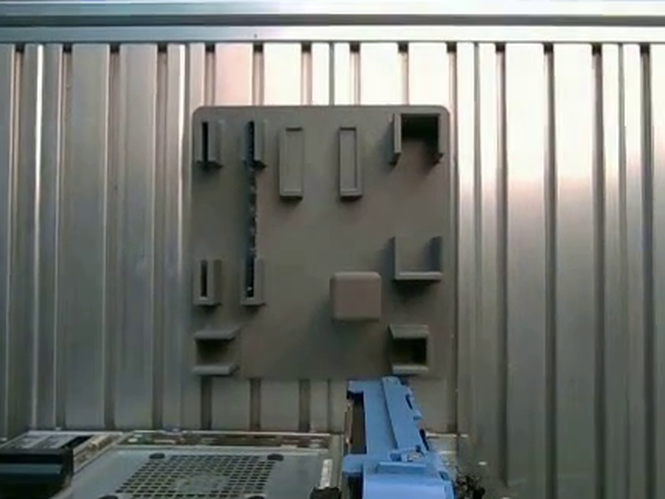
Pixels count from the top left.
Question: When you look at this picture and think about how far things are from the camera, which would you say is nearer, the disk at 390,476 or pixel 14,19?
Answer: The disk at 390,476.

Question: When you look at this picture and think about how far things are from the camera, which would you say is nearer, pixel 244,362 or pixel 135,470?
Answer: Pixel 135,470.

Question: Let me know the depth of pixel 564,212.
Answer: 49.3 centimeters.

